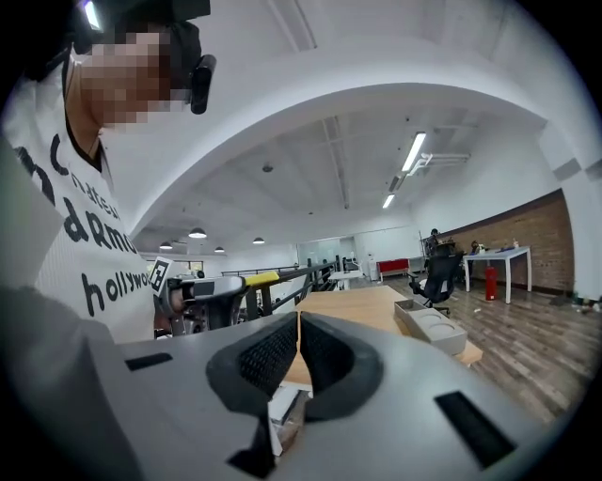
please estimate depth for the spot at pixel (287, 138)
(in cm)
Close to 252.8 centimetres.
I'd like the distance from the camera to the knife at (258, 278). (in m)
Somewhere near 0.195 metres.
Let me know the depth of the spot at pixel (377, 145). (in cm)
Somewhere near 257.5 centimetres.
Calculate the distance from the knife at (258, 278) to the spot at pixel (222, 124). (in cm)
Roughly 169.4 centimetres.
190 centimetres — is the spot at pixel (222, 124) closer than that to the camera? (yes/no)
yes
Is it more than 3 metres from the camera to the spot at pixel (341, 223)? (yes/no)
yes
